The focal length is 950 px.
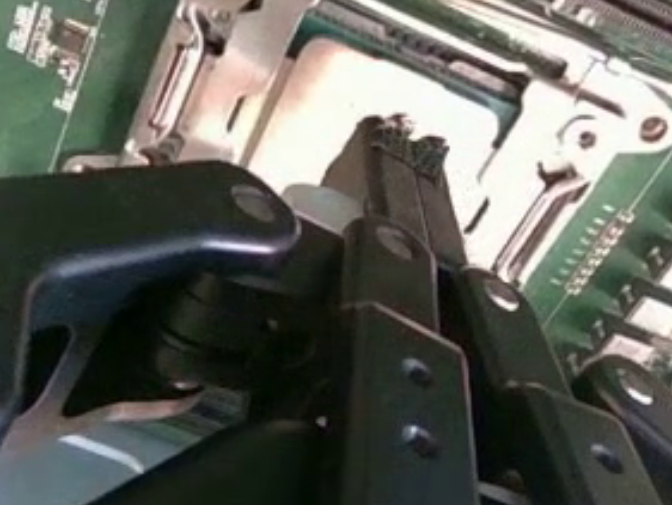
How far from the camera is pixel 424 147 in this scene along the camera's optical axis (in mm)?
159

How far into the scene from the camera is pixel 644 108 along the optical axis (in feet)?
0.571

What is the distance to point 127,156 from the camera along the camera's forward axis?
0.584 ft

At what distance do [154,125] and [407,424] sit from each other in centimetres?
10.5

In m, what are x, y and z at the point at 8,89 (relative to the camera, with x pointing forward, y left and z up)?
(0.178, 0.063, 0.031)

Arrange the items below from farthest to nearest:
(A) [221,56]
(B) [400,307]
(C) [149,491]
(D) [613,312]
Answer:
(D) [613,312] > (A) [221,56] > (B) [400,307] > (C) [149,491]

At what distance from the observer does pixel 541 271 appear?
19.6 cm

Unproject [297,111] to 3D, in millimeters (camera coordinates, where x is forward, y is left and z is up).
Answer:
(169, 7, 25)

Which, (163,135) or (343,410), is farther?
(163,135)

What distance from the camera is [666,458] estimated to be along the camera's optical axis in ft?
0.357

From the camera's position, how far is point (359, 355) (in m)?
0.092

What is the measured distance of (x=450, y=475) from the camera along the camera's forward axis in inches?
3.19

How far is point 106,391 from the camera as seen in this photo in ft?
0.346

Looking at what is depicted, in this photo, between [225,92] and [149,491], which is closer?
[149,491]

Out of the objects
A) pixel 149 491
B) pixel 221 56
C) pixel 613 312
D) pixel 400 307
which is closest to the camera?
pixel 149 491

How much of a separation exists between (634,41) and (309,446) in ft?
0.369

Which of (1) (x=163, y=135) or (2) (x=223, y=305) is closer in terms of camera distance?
(2) (x=223, y=305)

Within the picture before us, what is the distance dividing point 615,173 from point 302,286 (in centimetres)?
9.2

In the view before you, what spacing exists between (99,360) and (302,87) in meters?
0.076

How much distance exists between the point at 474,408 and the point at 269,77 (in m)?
0.081

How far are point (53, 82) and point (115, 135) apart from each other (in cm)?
1.5

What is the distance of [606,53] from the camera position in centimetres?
16.6

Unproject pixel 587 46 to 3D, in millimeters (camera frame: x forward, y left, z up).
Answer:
(165, -44, 36)
